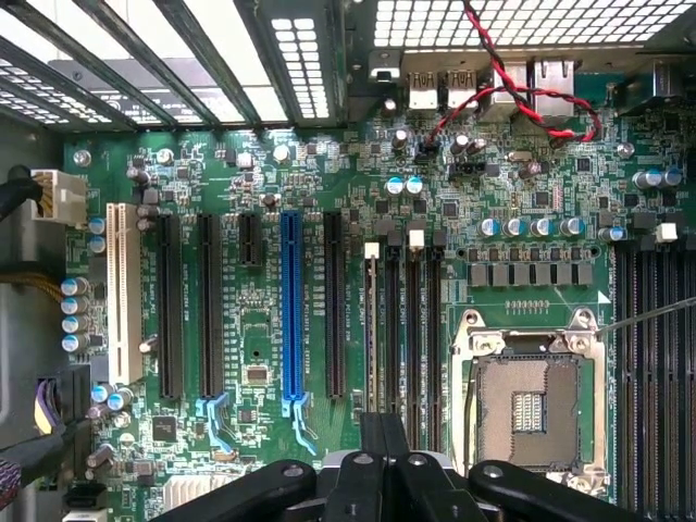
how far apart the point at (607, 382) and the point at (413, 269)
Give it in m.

0.113

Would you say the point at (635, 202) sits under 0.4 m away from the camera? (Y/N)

Y

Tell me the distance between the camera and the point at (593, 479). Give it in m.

0.210

